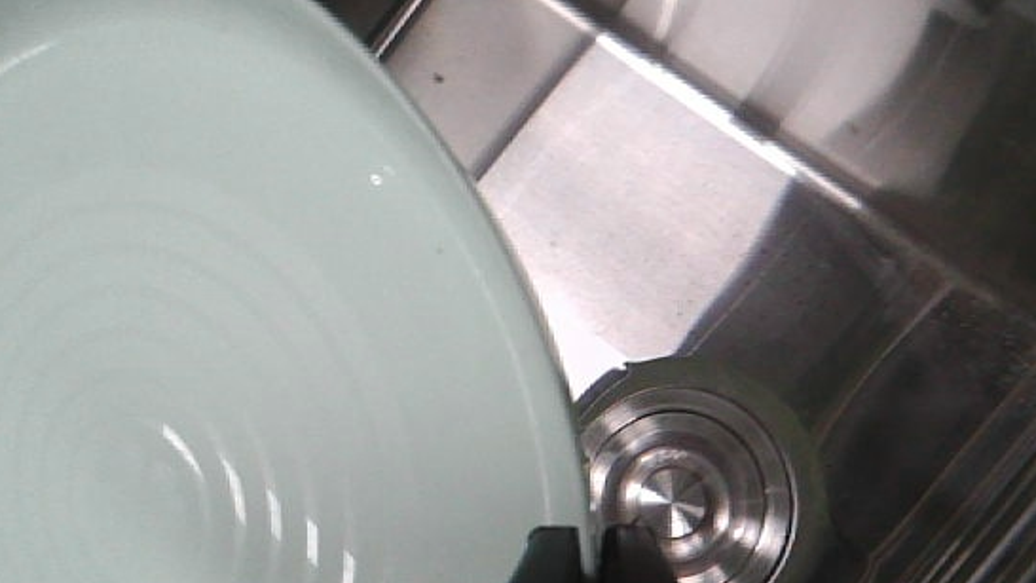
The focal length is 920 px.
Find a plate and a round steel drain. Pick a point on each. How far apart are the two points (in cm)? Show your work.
Plate: at (219, 413), depth ≈ 14.8 cm
Round steel drain: at (689, 494), depth ≈ 44.3 cm
Offset across the image ≈ 11.8 cm
Depth offset = 44.3 - 14.8 = 29.5 cm
Distance = √(offset across the image² + depth offset²) = √(11.8² + 29.5²) = 31.8 cm
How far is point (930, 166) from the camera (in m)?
0.418
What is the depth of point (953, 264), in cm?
42.7
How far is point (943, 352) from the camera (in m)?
0.424
